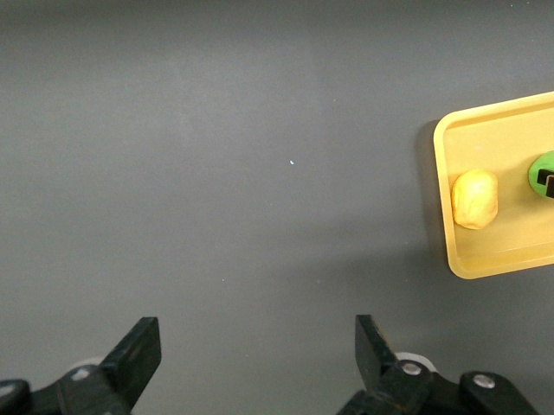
[request] More than 50 inches between the camera and pixel [16, 315]? Yes or no?
[reply] No.
[request] Camera-to-pixel [22, 311] range, in inches? Leave out the unit.
[reply] 22.4
[request] Depth of pixel [529, 57] from the viewer, in inches? Leave out the unit.
[reply] 19.6
[request] How far is pixel [23, 94] from me, looking through this camera, in inches? Leave out the unit.
[reply] 20.0
[request] Distance from camera to pixel [240, 106]: does it exceed 10 inches? Yes or no?
[reply] Yes.
[request] What depth would a depth sensor at the camera report for pixel [84, 222], in inches? Leave out the unit.
[reply] 21.3
